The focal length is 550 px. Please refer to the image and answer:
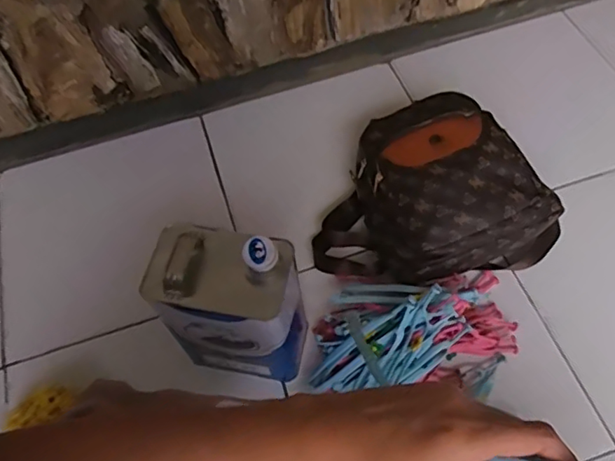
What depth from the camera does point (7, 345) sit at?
0.87m

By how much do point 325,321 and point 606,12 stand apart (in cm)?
89.7

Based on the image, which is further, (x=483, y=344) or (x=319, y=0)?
(x=319, y=0)

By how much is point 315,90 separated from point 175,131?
11.06 inches

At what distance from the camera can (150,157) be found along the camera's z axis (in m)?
1.02

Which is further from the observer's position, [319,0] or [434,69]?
[434,69]

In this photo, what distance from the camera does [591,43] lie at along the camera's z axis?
1.15 m

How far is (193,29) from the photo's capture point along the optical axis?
935 mm

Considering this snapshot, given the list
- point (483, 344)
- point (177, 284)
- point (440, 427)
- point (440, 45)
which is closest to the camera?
point (440, 427)

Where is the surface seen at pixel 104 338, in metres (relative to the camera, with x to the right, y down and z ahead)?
(-0.312, 0.165, 0.847)

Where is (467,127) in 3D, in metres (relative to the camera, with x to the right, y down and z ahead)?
(0.237, -0.152, 0.819)

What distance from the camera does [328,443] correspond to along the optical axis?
292 mm

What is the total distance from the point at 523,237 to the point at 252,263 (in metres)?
0.41

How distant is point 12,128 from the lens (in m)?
0.96

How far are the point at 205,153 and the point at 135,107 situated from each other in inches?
6.05

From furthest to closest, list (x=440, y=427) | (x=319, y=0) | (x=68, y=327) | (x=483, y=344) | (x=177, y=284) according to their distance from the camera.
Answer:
(x=319, y=0), (x=68, y=327), (x=483, y=344), (x=177, y=284), (x=440, y=427)

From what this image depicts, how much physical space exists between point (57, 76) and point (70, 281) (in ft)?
1.12

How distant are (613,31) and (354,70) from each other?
1.834 ft

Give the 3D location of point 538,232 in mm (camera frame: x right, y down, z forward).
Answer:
(337, 3, 806)

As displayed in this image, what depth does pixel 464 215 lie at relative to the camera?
76.9 centimetres

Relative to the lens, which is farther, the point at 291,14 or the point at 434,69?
the point at 434,69

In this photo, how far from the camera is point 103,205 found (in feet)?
3.25

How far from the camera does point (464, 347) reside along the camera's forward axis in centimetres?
77.2
